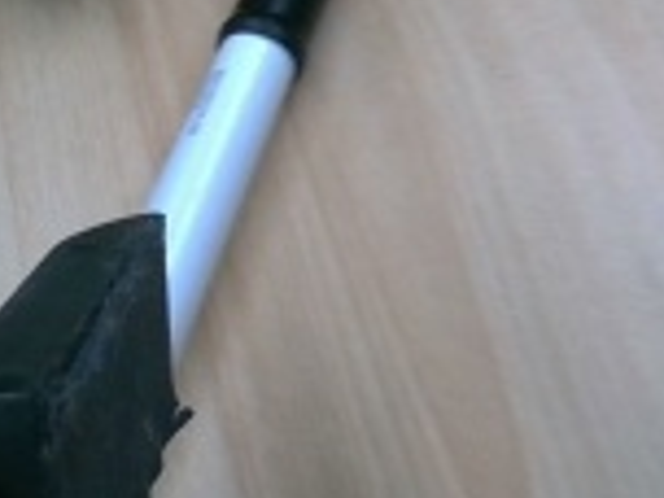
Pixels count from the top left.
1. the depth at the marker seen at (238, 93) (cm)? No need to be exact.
17 cm.
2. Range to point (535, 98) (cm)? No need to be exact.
19 cm.
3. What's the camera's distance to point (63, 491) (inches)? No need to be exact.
3 in.
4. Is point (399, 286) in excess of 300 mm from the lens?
No.
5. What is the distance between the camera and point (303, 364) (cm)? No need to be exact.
16 cm.
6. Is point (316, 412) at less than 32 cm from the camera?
Yes.
